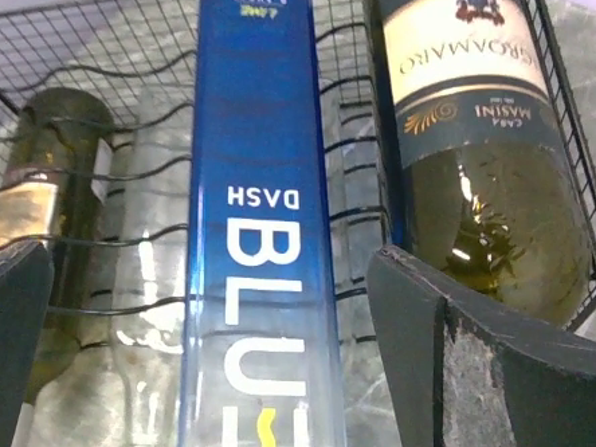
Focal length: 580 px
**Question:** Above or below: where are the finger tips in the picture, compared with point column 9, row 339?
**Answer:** Above.

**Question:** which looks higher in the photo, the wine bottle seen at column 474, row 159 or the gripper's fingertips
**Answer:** The wine bottle seen at column 474, row 159.

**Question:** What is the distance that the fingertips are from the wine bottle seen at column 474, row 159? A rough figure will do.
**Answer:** 5 inches.

